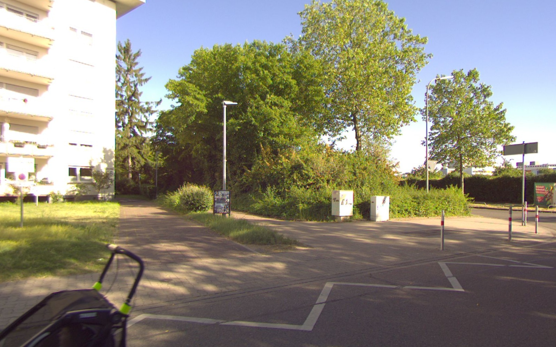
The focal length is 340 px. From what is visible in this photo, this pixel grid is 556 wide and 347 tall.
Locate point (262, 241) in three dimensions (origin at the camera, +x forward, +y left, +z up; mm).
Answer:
(8757, 407, -1690)

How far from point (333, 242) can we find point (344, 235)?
119 cm

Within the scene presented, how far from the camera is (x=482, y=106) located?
30015 mm

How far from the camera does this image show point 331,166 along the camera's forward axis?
19.0 meters

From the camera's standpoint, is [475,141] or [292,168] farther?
[475,141]

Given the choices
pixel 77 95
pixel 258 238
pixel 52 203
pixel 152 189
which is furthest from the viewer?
pixel 152 189

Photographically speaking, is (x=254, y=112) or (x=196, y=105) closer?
(x=254, y=112)

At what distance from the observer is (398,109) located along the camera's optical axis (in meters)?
24.7

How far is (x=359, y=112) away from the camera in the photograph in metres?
28.2

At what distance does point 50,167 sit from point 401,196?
25740 millimetres

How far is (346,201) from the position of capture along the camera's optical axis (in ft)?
46.5

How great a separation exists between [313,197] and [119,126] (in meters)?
41.4

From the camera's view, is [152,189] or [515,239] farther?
[152,189]

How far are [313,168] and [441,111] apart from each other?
17.2 meters

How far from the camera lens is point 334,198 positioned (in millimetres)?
14203

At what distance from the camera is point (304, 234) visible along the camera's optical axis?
1008cm

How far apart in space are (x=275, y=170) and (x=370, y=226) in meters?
8.83

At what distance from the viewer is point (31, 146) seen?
24.3m

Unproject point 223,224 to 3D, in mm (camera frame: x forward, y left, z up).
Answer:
(10539, 1675, -1531)

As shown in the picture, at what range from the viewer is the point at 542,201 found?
27.6m

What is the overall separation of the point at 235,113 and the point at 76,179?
51.3ft

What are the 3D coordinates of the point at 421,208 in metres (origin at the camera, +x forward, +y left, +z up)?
(17.05, -7.15, -1.66)

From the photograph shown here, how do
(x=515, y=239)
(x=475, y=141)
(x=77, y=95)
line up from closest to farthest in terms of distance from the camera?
(x=515, y=239) < (x=77, y=95) < (x=475, y=141)
